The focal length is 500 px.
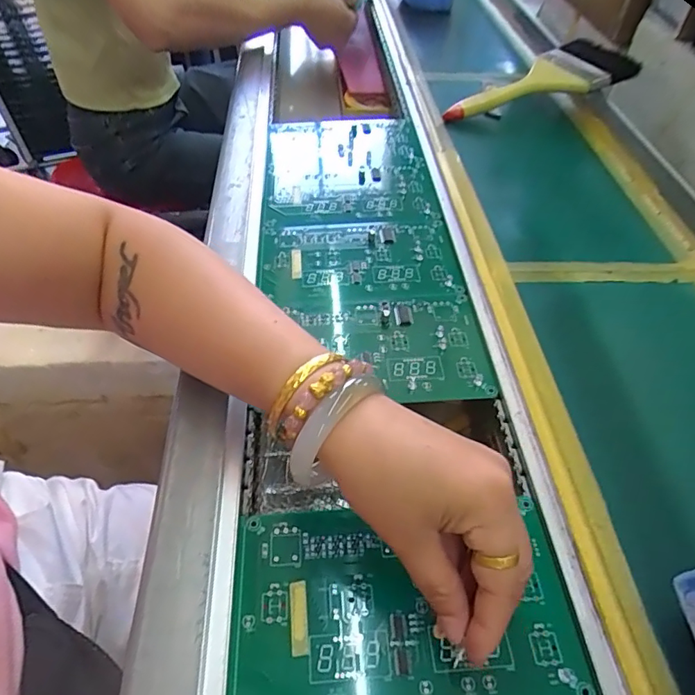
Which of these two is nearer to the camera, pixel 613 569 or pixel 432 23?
pixel 613 569

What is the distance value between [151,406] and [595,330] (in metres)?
0.58

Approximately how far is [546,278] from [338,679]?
1.030 ft

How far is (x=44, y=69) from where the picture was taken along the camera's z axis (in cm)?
171.2

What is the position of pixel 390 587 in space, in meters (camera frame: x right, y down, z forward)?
(0.022, 0.126, 0.265)

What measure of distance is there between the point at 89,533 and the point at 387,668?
0.938ft

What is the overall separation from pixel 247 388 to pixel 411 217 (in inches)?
10.89

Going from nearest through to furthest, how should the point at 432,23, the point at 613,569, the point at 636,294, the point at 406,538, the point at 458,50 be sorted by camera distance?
the point at 406,538
the point at 613,569
the point at 636,294
the point at 458,50
the point at 432,23

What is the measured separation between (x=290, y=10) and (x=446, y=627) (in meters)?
0.88

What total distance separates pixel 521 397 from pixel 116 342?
515 millimetres

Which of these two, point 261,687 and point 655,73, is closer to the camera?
point 261,687

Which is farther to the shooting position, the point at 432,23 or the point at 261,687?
the point at 432,23

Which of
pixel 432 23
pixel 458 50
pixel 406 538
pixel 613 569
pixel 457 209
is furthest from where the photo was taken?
pixel 432 23

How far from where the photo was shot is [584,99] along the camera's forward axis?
0.56m

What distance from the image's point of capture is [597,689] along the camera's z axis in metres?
0.24

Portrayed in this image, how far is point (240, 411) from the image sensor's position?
33.3cm

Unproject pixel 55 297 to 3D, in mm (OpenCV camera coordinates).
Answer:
(-174, -30, 300)

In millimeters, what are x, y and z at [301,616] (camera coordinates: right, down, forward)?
(-23, 136, 256)

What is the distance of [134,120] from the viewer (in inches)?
36.74

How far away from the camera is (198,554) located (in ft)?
0.88

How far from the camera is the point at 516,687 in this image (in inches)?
9.31

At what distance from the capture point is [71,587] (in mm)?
361

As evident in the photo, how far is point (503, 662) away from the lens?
24.3cm
